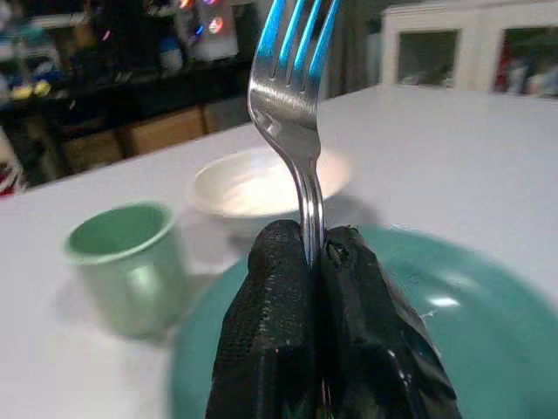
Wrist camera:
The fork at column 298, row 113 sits 0.120 m from the camera.
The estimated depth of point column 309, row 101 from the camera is 0.122 m.
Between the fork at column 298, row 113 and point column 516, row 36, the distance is 1.030 m.
